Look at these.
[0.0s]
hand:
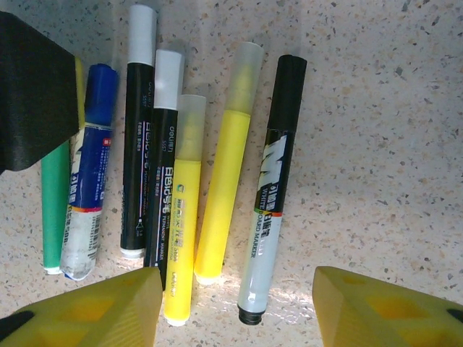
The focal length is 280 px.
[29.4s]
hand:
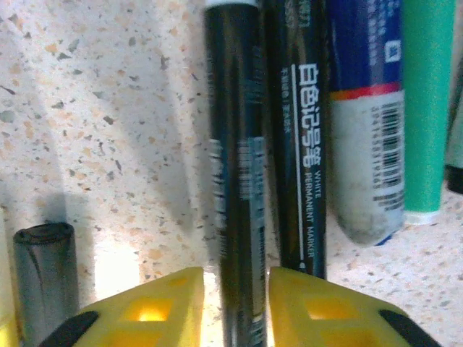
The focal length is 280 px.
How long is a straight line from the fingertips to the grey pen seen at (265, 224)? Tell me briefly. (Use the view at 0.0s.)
The grey pen seen at (265, 224) is 2.3 in away.
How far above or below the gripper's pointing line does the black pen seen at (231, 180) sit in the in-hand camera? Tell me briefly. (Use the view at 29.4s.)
Around 1.5 in up, I think.
